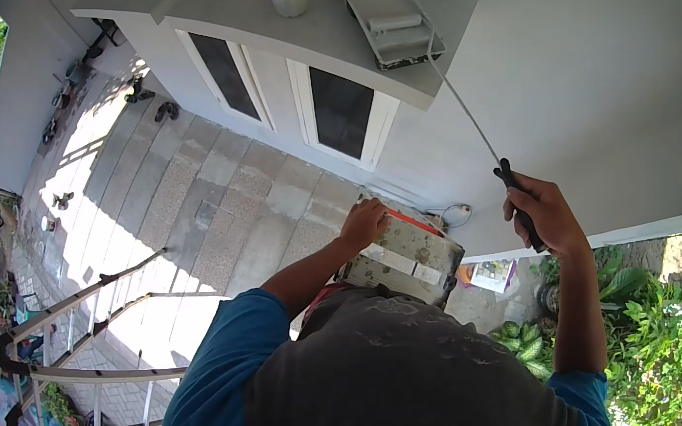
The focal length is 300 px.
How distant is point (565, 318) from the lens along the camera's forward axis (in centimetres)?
32.5

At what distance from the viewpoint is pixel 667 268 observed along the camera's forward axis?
131.2 centimetres

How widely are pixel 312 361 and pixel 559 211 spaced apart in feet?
1.110

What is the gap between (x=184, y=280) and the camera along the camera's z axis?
100.12 inches

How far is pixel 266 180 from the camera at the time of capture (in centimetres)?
273.6

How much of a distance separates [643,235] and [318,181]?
2.414m

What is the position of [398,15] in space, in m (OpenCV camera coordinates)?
(0.105, -0.419, 0.531)

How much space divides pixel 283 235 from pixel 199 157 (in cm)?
119.8

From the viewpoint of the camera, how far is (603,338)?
0.942ft

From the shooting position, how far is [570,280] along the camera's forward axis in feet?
1.013

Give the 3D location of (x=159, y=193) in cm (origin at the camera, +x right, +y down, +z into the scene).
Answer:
(-184.8, -18.2, 264.6)

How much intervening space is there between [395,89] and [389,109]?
0.896m

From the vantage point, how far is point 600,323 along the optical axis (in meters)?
0.290

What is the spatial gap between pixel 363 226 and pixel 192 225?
8.290ft

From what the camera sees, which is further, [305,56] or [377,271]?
[377,271]

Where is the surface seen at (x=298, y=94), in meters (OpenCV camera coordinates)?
(-0.262, -0.680, 1.647)

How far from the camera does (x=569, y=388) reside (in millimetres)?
250

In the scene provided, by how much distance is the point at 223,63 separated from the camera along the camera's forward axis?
160.7 centimetres

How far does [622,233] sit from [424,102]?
0.871 meters
